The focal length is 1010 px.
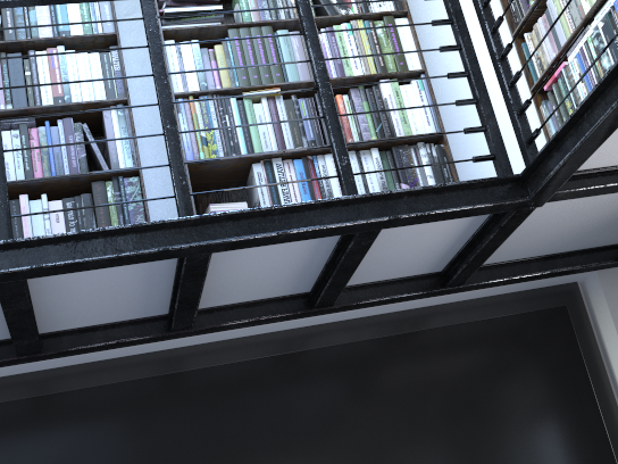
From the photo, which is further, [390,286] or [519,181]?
[390,286]

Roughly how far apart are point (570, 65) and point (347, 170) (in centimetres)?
146

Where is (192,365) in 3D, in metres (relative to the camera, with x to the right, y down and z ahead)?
(-0.44, 0.50, 3.84)

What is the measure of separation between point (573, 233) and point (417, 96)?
0.82m

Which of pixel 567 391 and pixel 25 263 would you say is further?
pixel 567 391

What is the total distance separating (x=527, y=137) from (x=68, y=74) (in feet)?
5.65

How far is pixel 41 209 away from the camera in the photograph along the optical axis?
3.57m

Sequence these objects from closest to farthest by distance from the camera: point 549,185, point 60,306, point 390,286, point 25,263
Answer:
point 25,263 < point 549,185 < point 60,306 < point 390,286

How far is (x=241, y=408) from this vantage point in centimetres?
381

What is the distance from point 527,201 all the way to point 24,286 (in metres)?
1.54

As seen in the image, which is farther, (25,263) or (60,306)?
(60,306)

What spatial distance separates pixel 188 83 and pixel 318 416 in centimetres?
136

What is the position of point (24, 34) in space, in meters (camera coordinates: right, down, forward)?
(-1.07, -0.74, 3.81)

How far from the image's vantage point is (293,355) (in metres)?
3.92

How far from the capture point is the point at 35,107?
3.67m

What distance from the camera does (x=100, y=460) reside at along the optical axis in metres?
3.65

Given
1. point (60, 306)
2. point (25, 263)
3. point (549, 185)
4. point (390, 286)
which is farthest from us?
point (390, 286)

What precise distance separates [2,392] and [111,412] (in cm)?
39

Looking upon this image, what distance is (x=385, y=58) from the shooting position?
4049mm

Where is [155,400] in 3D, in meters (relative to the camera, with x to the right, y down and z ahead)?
(-0.57, 0.62, 3.76)

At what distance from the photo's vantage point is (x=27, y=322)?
10.6 ft

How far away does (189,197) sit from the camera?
9.70 feet

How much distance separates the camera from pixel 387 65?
4.04 m
